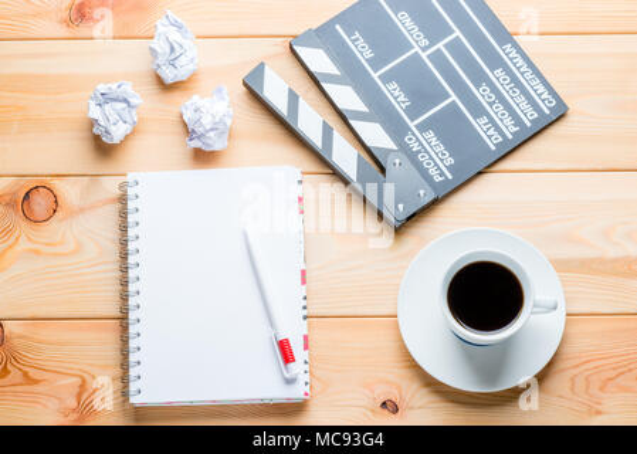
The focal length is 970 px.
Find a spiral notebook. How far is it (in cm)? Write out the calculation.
Pixel: (212, 287)
Endpoints: (209, 403), (214, 170)
Size in the image = √((214 − 209)² + (403 − 170)²) = 233 px
Real size ≈ 21.1 cm
Depth = focal length × real size ÷ size in the image = 970 × 21.1 ÷ 233 = 87.8 cm
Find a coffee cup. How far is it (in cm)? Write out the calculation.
Pixel: (490, 297)
Endpoints: (440, 292), (556, 304)
Size in the image = √((556 − 440)² + (304 − 292)²) = 117 px
Real size ≈ 9.9 cm
Depth = focal length × real size ÷ size in the image = 970 × 9.9 ÷ 117 = 82.1 cm
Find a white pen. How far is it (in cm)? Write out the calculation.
Pixel: (273, 308)
Endpoints: (247, 229), (294, 379)
Size in the image = √((294 − 247)² + (379 − 229)²) = 157 px
Real size ≈ 14.0 cm
Depth = focal length × real size ÷ size in the image = 970 × 14.0 ÷ 157 = 86.5 cm
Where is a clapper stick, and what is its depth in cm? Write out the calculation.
Pixel: (342, 153)
Endpoints: (247, 75), (419, 210)
Size in the image = √((419 − 247)² + (210 − 75)²) = 219 px
Real size ≈ 19.9 cm
Depth = focal length × real size ÷ size in the image = 970 × 19.9 ÷ 219 = 88.1 cm
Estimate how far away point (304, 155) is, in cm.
89.6
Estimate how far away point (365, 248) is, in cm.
88.4
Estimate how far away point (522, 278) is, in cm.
81.2
